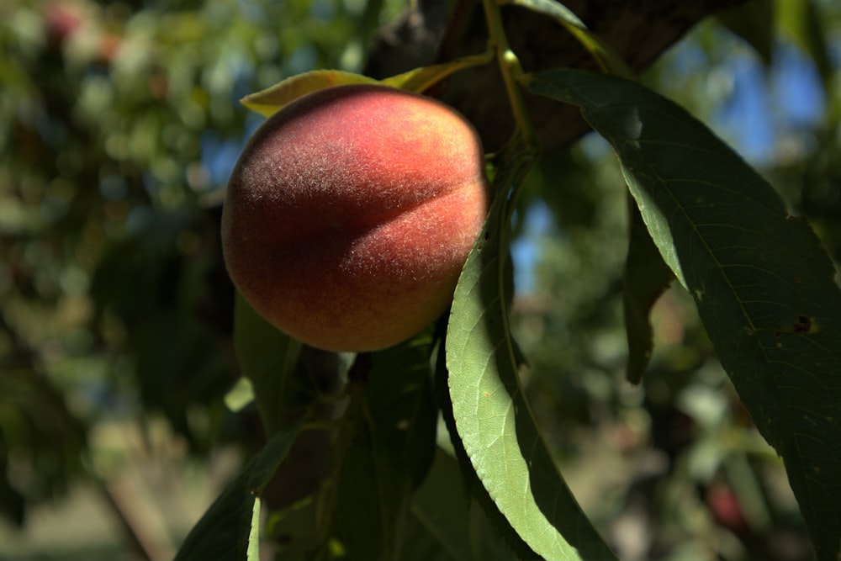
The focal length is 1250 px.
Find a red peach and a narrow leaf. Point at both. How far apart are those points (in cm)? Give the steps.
Red peach: pixel (356, 216), depth ≈ 30.6 cm
Narrow leaf: pixel (343, 78), depth ≈ 33.6 cm
Difference across the image ≈ 3.9 cm
Depth difference = 33.6 - 30.6 = 3.0 cm
Total distance = sqrt(difference across the image^2 + depth difference^2) = sqrt(3.9^2 + 3.0^2) = 4.9 cm
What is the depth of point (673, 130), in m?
0.30
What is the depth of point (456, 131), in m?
0.32
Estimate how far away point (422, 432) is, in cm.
34.5
